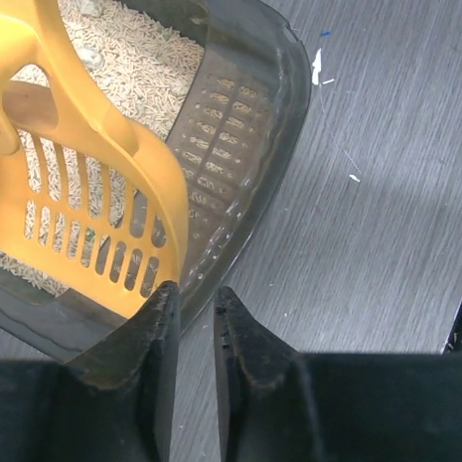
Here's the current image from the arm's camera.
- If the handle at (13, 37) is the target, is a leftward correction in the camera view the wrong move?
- no
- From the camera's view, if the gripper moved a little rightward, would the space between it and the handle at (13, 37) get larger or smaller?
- larger
